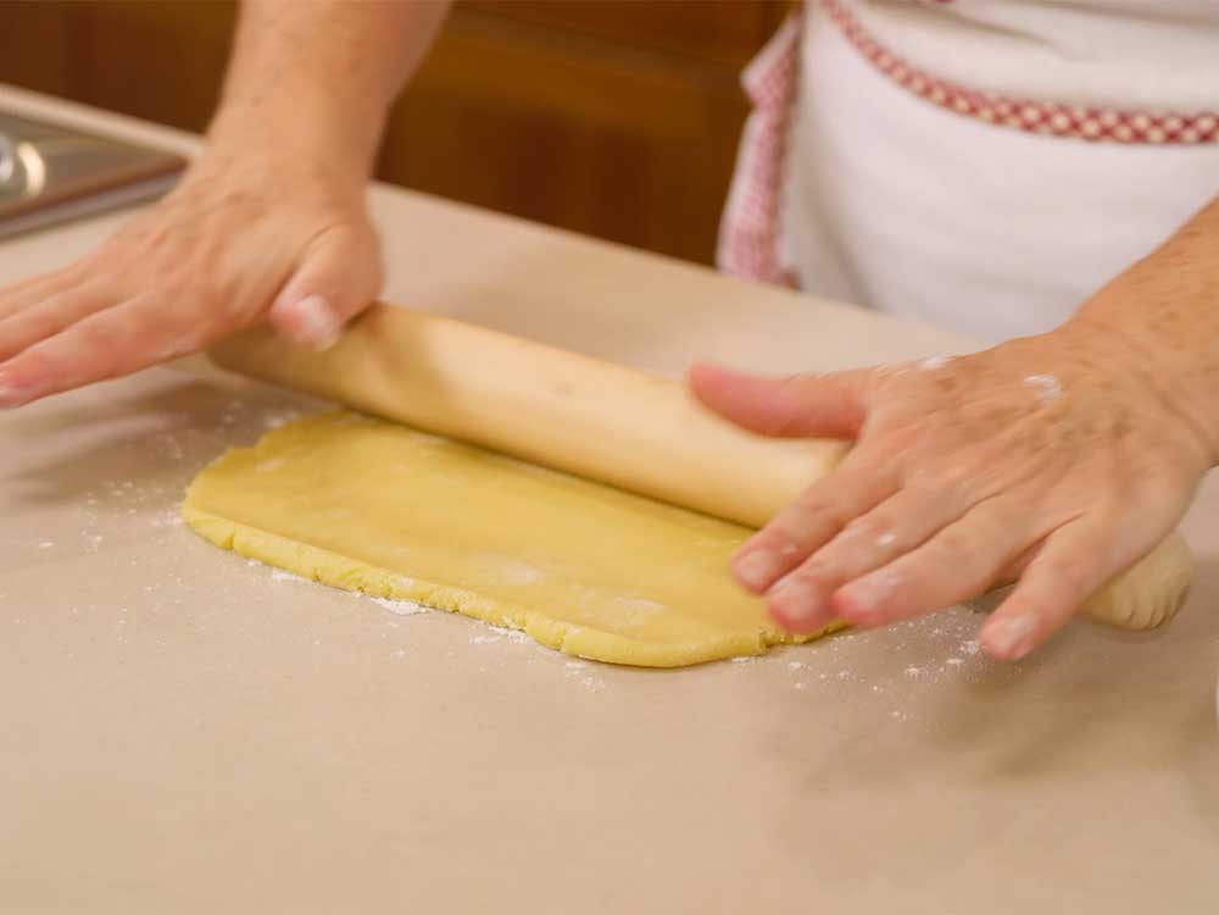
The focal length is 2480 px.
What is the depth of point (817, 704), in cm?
82.2
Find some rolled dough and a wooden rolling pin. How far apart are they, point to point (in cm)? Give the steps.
Rolled dough: at (485, 539), depth ~ 89.6 cm
Wooden rolling pin: at (599, 430), depth ~ 92.0 cm
Gap across the image ~ 5.7 cm
Depth gap = 92.0 - 89.6 = 2.4 cm
Straight-line distance = sqrt(gap across the image**2 + depth gap**2) = sqrt(5.7**2 + 2.4**2) = 6.2 cm
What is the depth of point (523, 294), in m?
1.118
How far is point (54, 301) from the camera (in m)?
0.946
